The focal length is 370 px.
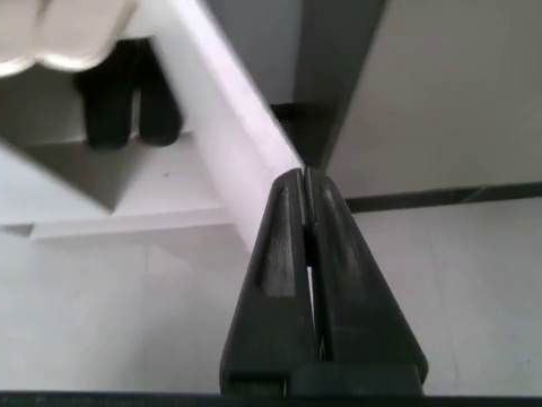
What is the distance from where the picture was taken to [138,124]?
634mm

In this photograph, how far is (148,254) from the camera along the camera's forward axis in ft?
3.111

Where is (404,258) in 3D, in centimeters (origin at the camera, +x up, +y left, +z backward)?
(-14.6, -35.5, -97.8)

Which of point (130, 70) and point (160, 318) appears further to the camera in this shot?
point (160, 318)

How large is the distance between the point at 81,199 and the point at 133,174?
0.515ft

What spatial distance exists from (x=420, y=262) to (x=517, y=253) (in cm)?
27.9

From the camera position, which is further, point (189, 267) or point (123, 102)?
point (189, 267)

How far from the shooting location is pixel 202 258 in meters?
0.947

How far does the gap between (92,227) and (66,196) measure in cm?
27.2

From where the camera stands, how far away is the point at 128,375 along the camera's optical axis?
916 millimetres

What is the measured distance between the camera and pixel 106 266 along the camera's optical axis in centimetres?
94.5

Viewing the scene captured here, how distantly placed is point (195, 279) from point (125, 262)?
7.28 inches

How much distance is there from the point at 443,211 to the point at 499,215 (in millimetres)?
162

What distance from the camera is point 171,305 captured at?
0.924m

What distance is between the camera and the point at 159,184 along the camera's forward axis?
85.1 cm

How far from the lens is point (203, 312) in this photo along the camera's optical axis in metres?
0.918

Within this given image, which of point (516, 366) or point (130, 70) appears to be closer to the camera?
point (130, 70)

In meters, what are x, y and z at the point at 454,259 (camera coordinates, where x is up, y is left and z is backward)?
(-0.151, -0.495, -0.989)

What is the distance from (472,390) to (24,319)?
1.131 meters

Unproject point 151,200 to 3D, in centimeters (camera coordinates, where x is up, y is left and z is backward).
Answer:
(0.7, 27.1, -84.2)

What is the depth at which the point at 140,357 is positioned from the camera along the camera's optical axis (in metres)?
0.922
